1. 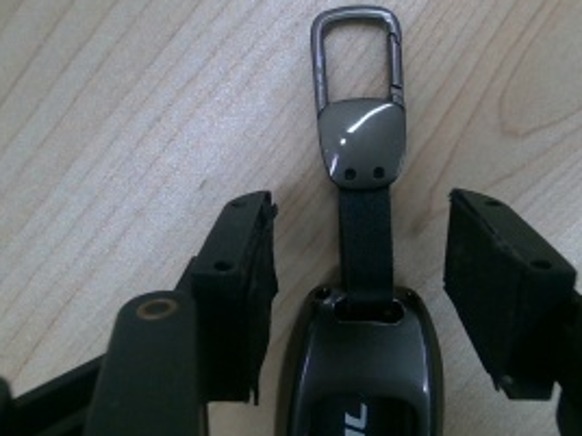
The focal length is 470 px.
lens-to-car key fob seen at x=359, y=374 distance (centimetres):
11
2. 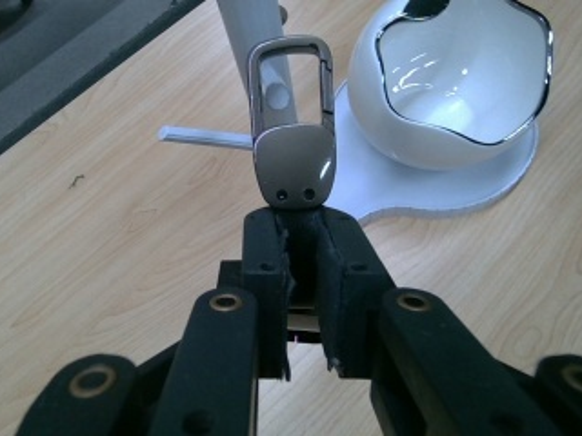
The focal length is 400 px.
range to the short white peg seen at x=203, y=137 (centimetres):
18
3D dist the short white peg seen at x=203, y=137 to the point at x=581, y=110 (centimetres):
33
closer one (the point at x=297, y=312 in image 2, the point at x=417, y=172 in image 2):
point at x=297, y=312 in image 2
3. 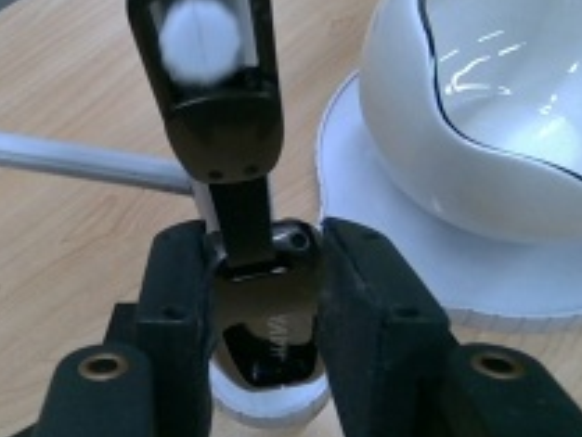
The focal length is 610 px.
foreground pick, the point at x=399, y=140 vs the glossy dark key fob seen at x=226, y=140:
glossy dark key fob seen at x=226, y=140
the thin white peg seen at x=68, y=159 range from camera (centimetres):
13
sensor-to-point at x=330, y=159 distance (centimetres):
30
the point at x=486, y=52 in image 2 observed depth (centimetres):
31
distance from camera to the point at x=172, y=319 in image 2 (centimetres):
31
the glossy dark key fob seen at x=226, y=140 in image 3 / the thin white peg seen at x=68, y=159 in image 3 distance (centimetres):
6
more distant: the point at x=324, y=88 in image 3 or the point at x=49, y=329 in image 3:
point at x=324, y=88 in image 3
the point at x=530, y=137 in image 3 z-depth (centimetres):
30
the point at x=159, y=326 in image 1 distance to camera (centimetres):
7
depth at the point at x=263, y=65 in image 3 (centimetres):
8
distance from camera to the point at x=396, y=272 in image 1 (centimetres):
12
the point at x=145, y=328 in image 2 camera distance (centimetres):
30
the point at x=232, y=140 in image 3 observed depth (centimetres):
8
